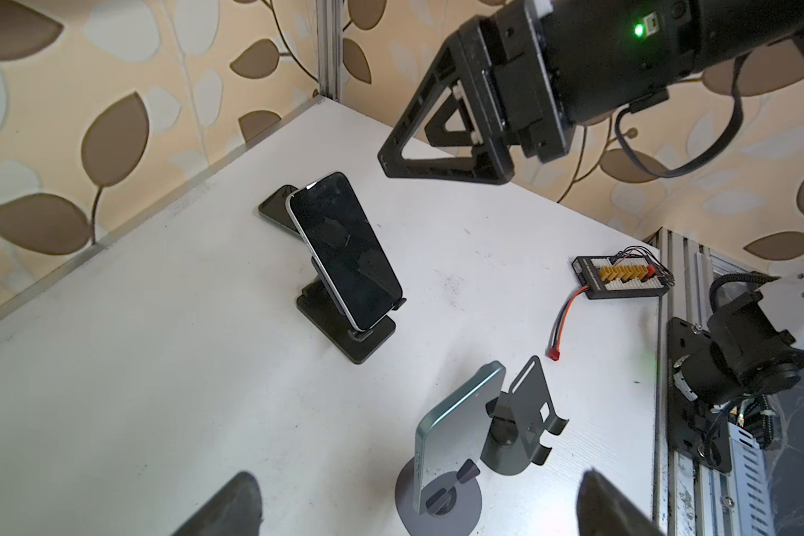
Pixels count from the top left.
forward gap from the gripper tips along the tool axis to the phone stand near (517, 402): 18.6 cm.
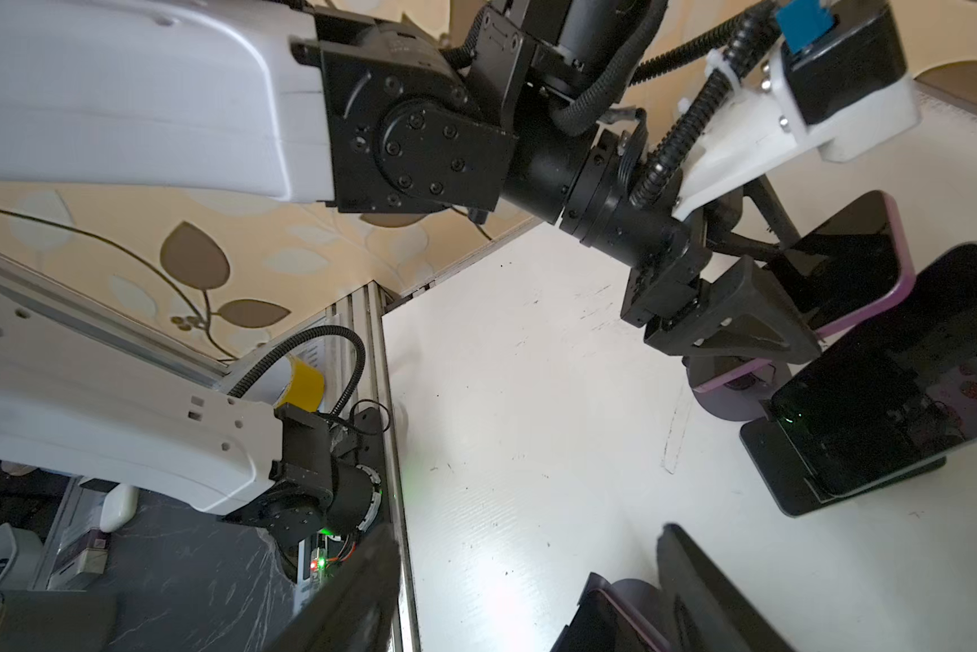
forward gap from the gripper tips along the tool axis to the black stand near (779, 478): 15.4 cm.
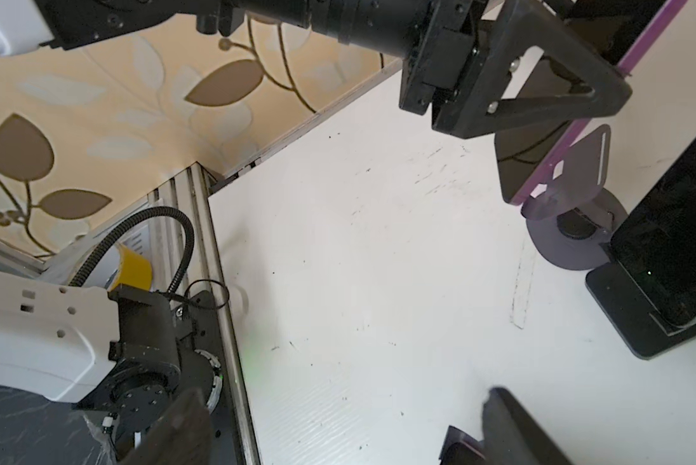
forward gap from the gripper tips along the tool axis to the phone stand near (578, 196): 21.3 cm.
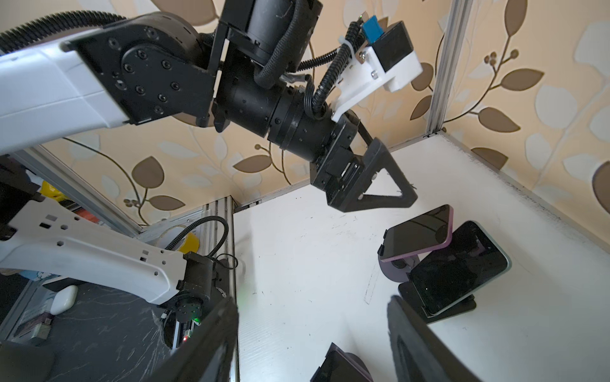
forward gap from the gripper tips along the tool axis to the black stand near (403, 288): 22.5 cm.
